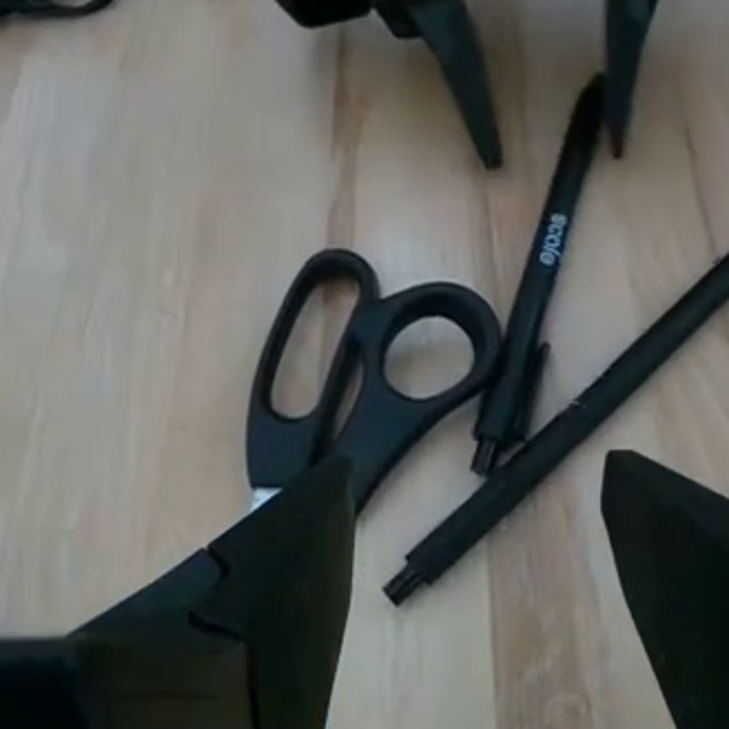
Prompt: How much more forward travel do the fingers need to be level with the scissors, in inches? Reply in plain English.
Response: About 3.2 inches.

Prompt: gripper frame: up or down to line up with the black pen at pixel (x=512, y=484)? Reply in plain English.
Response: Shift down.

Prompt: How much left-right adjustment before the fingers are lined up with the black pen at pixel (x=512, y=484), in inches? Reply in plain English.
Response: Approximately 0.7 inches right.

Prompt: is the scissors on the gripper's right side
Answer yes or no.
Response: No.

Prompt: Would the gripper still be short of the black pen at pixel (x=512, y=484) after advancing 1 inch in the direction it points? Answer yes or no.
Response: Yes.

